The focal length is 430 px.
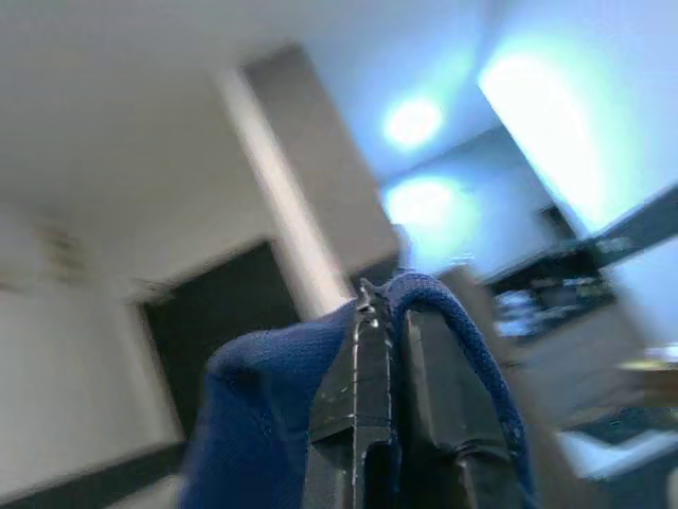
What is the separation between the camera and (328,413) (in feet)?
0.24

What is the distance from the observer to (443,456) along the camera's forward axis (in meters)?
0.07

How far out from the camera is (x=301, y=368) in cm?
10.3

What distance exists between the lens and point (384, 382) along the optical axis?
7.3cm

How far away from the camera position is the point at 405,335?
7.7cm

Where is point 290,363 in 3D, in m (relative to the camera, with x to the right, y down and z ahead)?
(-0.012, 0.027, 0.105)

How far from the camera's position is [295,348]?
10.8 centimetres

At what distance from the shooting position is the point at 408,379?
0.07 metres

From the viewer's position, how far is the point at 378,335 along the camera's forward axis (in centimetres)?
7.8

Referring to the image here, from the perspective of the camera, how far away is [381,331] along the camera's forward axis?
79 mm
